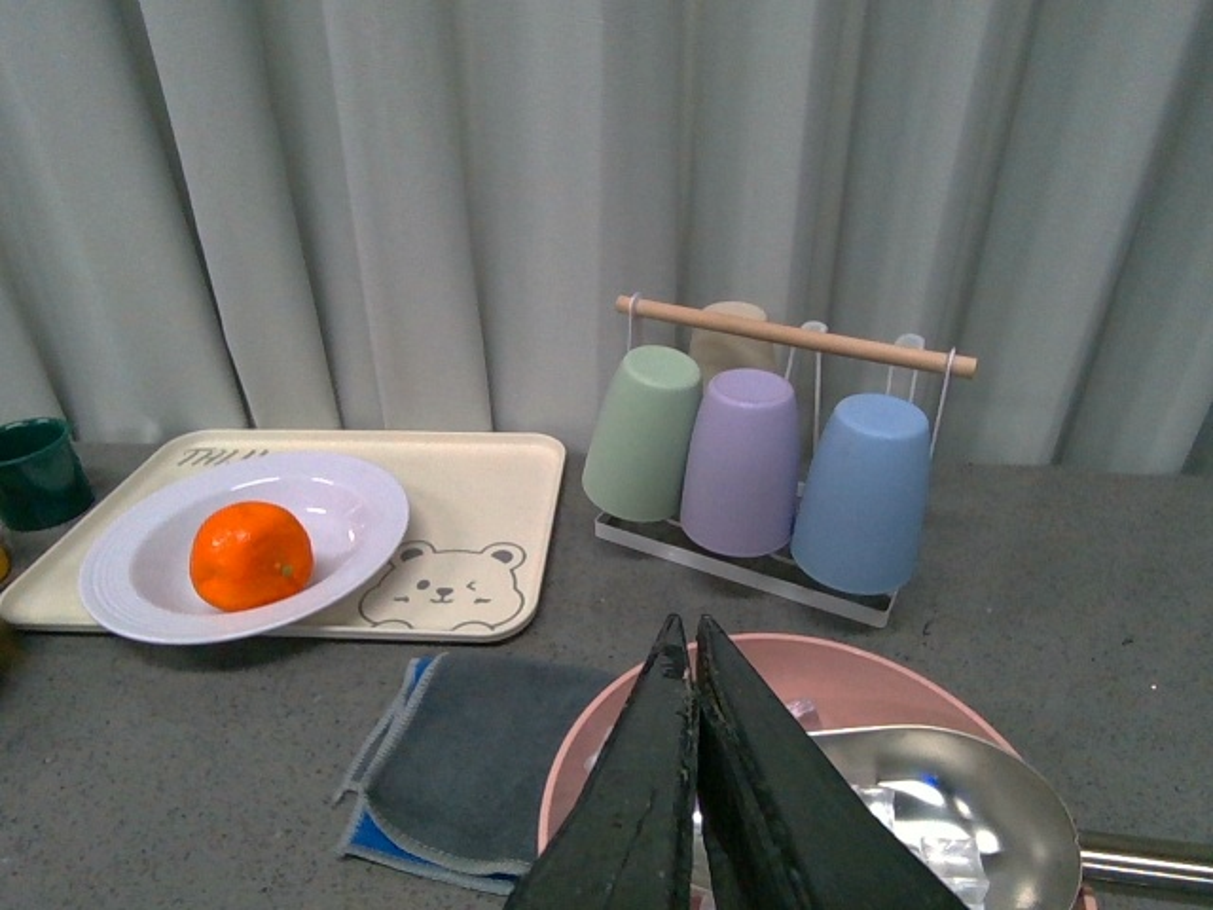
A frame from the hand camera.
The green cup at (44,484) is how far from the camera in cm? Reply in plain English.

The camera is separated from the green cup at (44,484) by 62.0 centimetres.

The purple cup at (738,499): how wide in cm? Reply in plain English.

A gripper closing on the purple cup at (738,499) needs an opening of about 6.9 centimetres.

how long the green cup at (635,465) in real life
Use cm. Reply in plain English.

The maximum extent of the green cup at (635,465) is roughly 12.0 centimetres.

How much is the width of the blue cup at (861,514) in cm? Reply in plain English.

The true width of the blue cup at (861,514) is 7.1 centimetres.

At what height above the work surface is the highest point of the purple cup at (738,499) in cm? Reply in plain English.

Measured up from the work surface, the highest point of the purple cup at (738,499) is at 16.2 centimetres.

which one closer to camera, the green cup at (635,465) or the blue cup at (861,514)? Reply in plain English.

Comparing the green cup at (635,465) and the blue cup at (861,514), the smaller distance from the camera belongs to the blue cup.

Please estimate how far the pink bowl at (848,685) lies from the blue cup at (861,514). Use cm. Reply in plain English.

The 3D distance between the pink bowl at (848,685) and the blue cup at (861,514) comes to 12.1 centimetres.

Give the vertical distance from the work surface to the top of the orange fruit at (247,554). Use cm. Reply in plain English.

Measured up from the work surface, the highest point of the orange fruit at (247,554) is at 7.4 centimetres.

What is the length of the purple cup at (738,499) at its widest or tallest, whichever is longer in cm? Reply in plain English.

Physically, the purple cup at (738,499) is about 12.2 centimetres in length.

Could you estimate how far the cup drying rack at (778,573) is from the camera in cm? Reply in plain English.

In camera coordinates, the cup drying rack at (778,573) has a depth of 53.7 centimetres.

